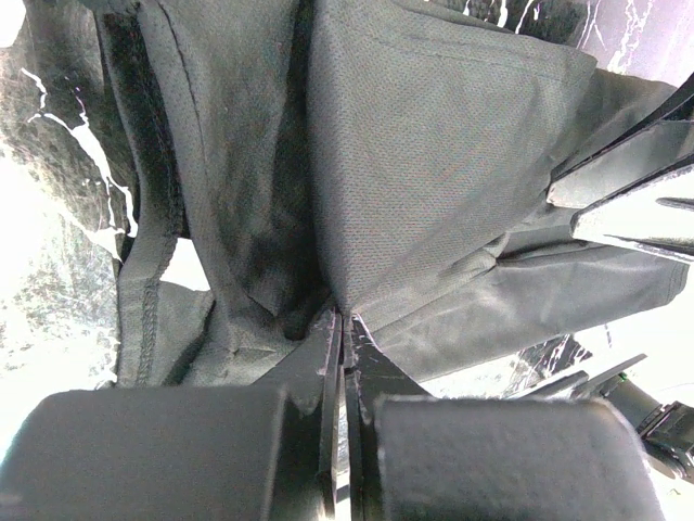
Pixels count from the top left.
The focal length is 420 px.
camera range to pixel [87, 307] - 15.3 cm
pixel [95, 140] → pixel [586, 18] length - 23.1 cm
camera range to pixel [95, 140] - 12.8 cm
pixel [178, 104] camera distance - 12.4 cm
